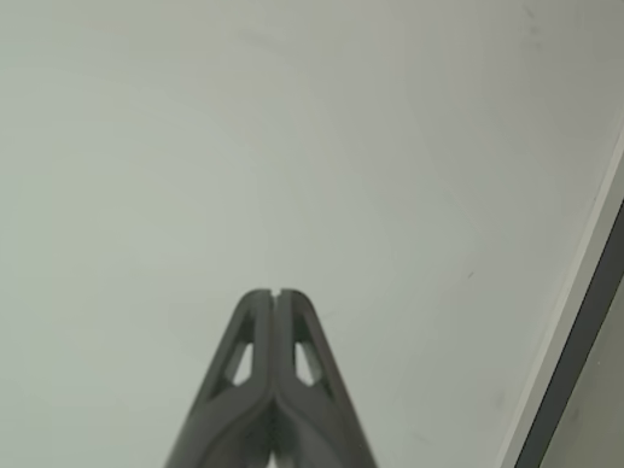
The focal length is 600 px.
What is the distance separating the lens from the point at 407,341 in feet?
2.507

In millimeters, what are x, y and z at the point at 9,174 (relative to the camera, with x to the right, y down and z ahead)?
(-324, -64, 618)

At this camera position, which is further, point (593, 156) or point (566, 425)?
point (566, 425)

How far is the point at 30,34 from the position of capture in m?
0.560

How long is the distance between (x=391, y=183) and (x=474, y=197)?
99 millimetres

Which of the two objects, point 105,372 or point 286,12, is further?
point 105,372

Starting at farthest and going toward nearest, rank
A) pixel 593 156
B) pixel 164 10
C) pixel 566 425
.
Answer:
pixel 566 425 > pixel 593 156 > pixel 164 10

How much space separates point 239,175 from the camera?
0.644 metres

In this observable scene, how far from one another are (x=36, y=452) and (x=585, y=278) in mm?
772

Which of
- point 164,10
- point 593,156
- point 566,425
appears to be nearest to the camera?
point 164,10

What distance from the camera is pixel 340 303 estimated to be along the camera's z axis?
0.729 meters

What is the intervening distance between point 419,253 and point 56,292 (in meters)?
0.436

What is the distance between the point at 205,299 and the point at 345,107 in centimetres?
28.1

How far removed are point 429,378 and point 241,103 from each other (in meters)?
0.442

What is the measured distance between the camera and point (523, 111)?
0.643 meters

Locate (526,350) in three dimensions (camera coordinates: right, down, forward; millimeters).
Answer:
(284, 155, 790)

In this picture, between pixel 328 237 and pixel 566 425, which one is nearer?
pixel 328 237

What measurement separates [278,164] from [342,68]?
0.119 meters

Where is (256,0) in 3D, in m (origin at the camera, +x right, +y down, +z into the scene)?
(-0.054, -0.220, 0.568)

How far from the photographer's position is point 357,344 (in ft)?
2.491

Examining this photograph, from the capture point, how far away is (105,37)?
22.42 inches

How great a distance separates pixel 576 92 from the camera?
639mm

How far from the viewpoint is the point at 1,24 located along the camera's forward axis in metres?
0.554
